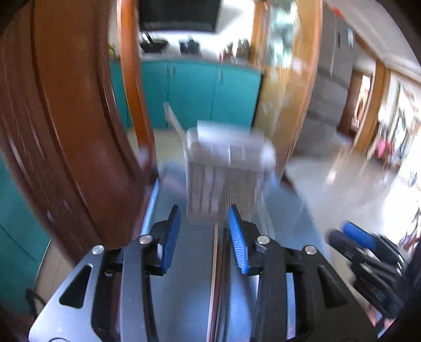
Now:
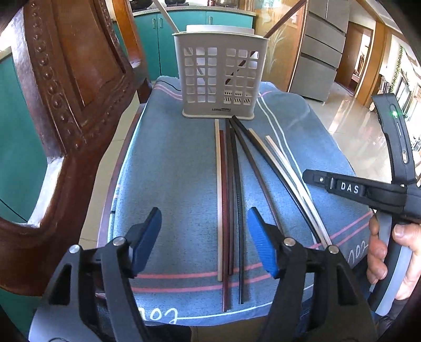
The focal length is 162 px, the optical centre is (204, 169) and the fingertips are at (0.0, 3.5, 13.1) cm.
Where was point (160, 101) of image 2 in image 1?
[168, 199]
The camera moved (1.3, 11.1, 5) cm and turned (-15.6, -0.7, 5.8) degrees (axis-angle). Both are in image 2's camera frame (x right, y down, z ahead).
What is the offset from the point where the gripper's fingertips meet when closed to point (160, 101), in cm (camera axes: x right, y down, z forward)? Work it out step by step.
In image 1: (168, 199)
Lens distortion: too large to triangulate
Depth: about 28.4 cm
Right of the camera: about -8.4 cm
Down from the camera: about -13.1 cm
From the fingertips = (right, down, depth) - fingertips = (-8.4, -13.1, 28.4) - (0.0, 3.5, 13.1) = (-8.4, -16.6, 15.3) cm
If I closed now, would that point be between the fingertips? no
